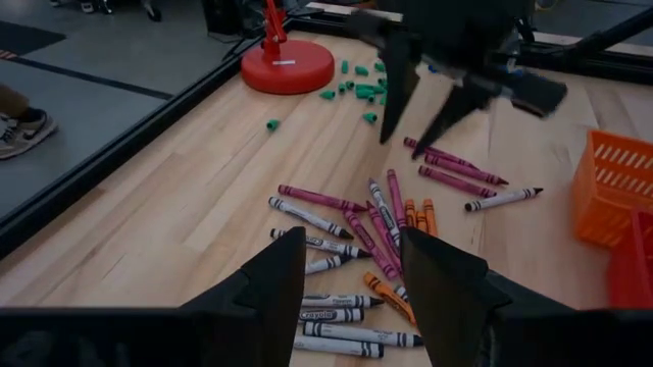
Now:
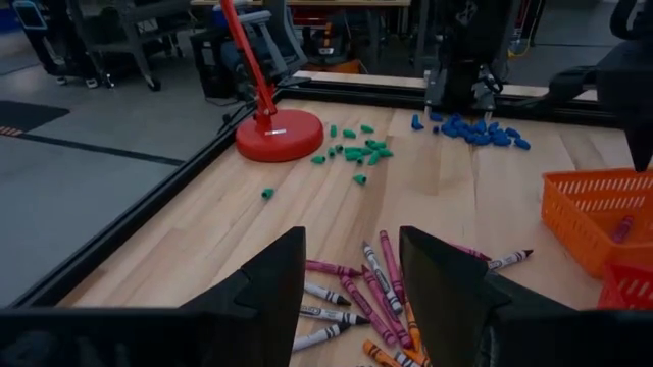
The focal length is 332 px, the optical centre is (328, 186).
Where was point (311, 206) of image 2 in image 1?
[318, 141]
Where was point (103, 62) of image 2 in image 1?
out of view
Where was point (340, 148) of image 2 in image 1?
[351, 84]
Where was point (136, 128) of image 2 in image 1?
[135, 60]
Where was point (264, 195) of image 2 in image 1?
[269, 126]
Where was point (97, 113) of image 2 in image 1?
[94, 41]
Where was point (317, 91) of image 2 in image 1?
[330, 24]
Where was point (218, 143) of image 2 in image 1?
[223, 69]
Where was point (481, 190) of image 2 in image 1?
[495, 137]
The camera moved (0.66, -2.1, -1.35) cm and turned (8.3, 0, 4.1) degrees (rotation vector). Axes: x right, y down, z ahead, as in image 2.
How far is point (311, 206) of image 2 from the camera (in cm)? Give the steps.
Match in image 1: (318, 141)
Lens distortion: small
Without the rotation = (318, 141) rotated by (-8.3, 0, -4.1) degrees = (317, 190)
Disparity in y = 190 − 206 = -16 px
Pixels from centre = 190 − 186 = 4 px
Depth = (focal length × move down − pixels from centre × move ahead) ÷ disparity = (332 × (-2.1) − 4 × (-1.35)) ÷ (-16) = (-697.2 − (-5.4)) ÷ (-16) = -691.8 ÷ (-16) = 43.2 cm
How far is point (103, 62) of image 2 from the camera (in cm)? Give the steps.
Match in image 1: out of view, so can't triangulate
Depth ≈ 326.1 cm
